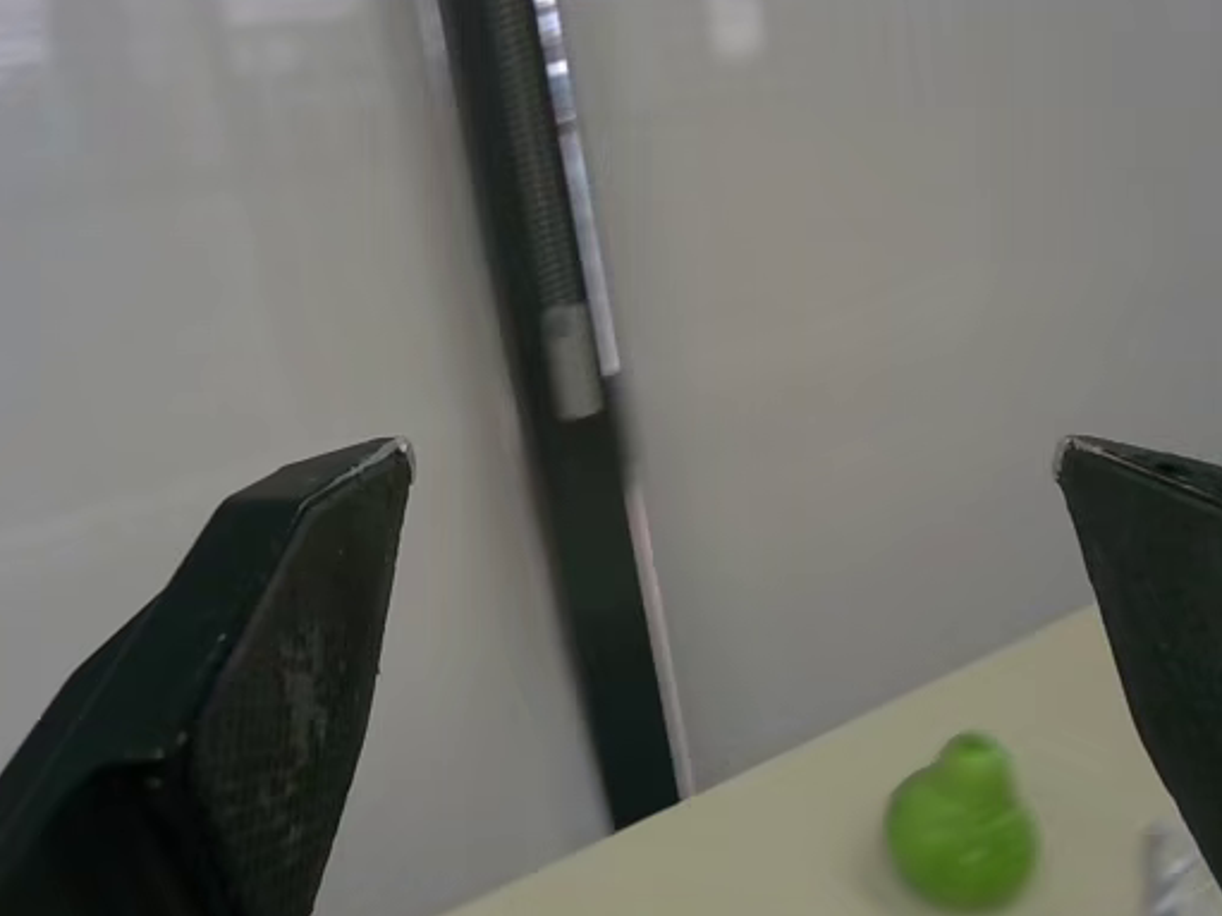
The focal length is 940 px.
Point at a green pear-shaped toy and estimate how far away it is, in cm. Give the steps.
Location: (964, 843)
Edges: (893, 854), (1022, 804)
Span in the image = sqrt((1022 - 893)^2 + (854 - 804)^2) = 138 px
True span ≈ 6.9 cm
Distance from the camera = focal length * true span / span in the image = 940 * 6.9 / 138 = 47.0 cm
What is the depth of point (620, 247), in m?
0.647
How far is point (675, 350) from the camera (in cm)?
68.1
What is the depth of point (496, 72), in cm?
56.7
